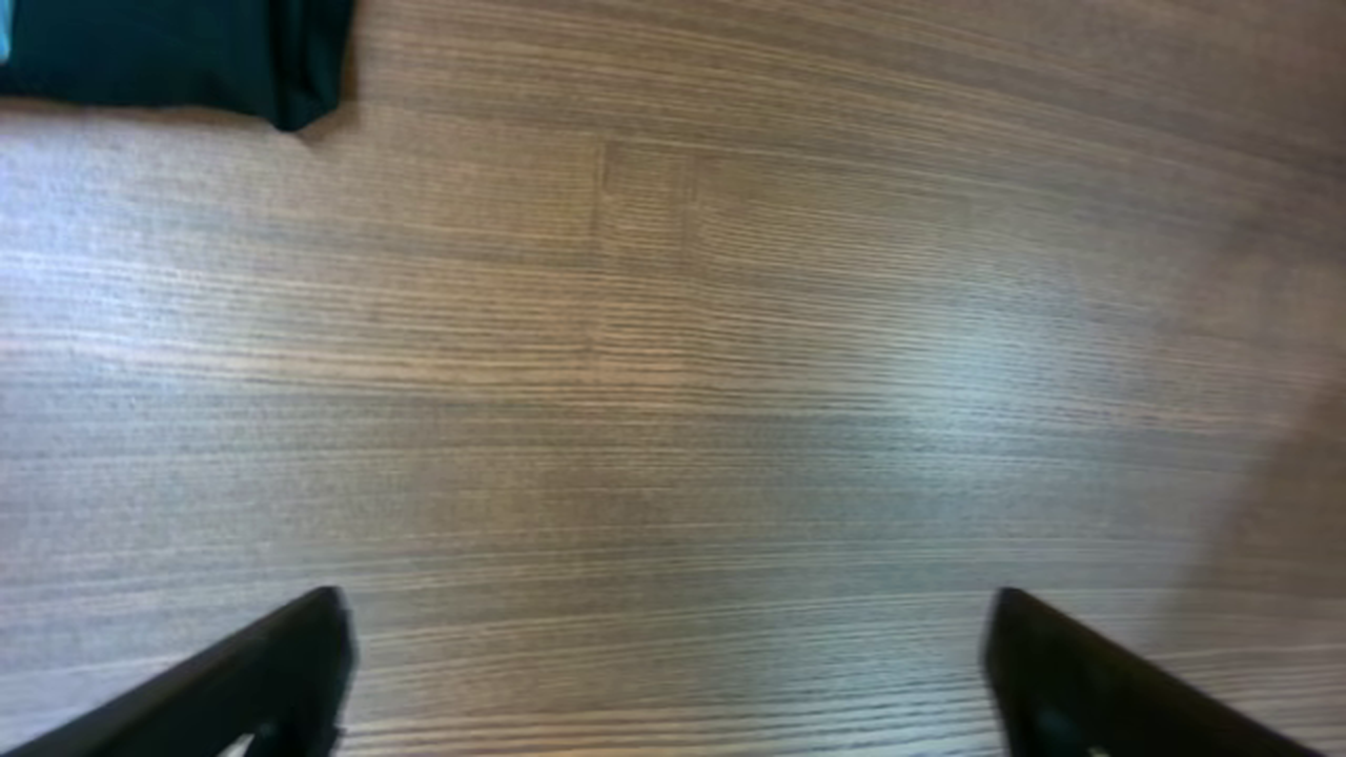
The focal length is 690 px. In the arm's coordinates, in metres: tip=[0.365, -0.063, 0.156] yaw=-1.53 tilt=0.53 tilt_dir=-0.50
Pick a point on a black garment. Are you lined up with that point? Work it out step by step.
Black garment: pixel (245, 55)
Going straight down, the gripper lands at: (543, 465)
Gap right in the image: about -0.091 m
Gap up in the image: about 0.126 m
Image right, in the arm's axes = (cos(yaw), sin(yaw)) = (cos(-1.53), sin(-1.53)) = (0.041, -0.999)
Image up, in the arm's axes = (-sin(yaw), cos(yaw)) = (0.999, 0.041)
Move = gap right * image right + gap up * image up = -0.091 * (0.041, -0.999) + 0.126 * (0.999, 0.041) = (0.122, 0.096) m
Goal = tip + move = (0.365, -0.063) + (0.122, 0.096) = (0.487, 0.033) m
Distance to move = sqrt(0.122^2 + 0.096^2) = 0.155 m
Lined up (within 0.02 m)? 0.155 >= 0.02, so no
